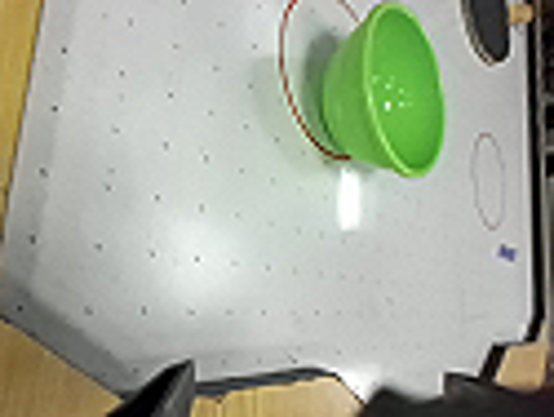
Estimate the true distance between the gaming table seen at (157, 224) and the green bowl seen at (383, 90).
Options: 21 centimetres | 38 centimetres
21 centimetres
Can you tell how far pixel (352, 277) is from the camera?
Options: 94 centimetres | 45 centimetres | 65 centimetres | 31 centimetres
31 centimetres
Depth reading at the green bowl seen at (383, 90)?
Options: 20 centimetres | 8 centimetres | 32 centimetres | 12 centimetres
32 centimetres
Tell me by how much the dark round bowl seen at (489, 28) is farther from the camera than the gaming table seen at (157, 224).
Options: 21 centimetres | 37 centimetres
37 centimetres
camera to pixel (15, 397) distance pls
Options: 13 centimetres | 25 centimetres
13 centimetres
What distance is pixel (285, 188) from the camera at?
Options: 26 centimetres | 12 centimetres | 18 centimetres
26 centimetres
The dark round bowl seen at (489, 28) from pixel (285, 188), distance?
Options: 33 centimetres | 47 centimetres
47 centimetres
